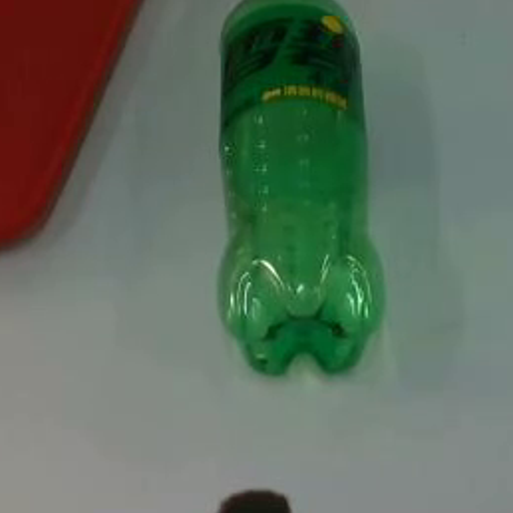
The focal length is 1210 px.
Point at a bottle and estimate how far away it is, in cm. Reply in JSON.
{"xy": [301, 285], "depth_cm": 43.8}
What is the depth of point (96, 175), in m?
0.534
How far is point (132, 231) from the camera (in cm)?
51.3
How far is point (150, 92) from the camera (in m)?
0.569
